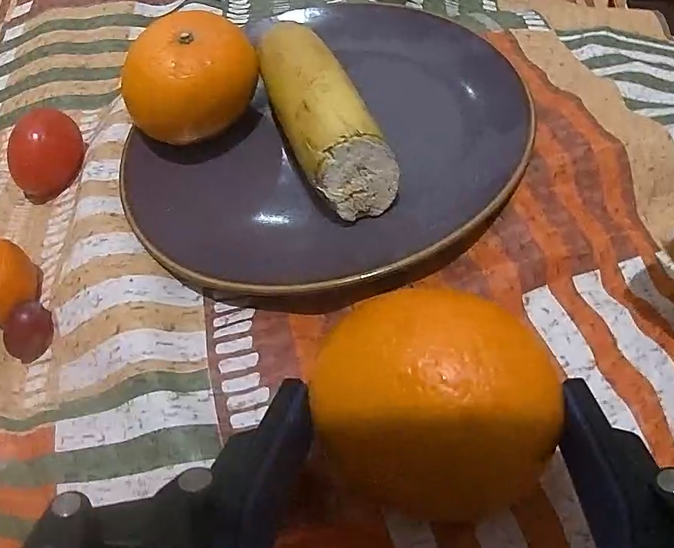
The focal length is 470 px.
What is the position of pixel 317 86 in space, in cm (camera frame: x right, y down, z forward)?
(-1.0, -7.5, 17.9)

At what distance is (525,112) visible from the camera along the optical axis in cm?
18.7

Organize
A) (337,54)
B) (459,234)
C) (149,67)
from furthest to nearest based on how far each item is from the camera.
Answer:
(337,54) > (149,67) > (459,234)

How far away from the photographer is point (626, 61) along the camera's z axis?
23.3 cm

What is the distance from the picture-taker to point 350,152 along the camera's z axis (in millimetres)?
165

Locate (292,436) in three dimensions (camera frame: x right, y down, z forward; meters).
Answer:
(-0.011, 0.035, 0.099)

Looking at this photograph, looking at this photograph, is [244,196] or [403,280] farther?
[244,196]

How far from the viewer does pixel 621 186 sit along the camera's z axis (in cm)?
17.6

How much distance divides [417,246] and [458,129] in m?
0.07

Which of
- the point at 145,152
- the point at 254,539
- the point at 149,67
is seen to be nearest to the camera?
the point at 254,539

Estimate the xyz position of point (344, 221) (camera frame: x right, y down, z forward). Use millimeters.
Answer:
(3, -21, 186)

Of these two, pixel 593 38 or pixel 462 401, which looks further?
pixel 593 38

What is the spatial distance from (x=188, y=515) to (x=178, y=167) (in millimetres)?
177

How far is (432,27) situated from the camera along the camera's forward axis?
9.11 inches

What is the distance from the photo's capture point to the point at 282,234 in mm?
184

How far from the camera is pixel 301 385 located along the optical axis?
0.11m

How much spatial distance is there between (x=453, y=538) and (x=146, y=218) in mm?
165

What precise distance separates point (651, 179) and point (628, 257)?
0.157 ft

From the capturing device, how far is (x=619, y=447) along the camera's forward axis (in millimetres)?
75

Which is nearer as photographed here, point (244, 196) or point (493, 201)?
point (493, 201)

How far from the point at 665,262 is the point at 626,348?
0.185 feet

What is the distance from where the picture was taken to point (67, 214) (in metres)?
0.21

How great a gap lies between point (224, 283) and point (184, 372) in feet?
0.11
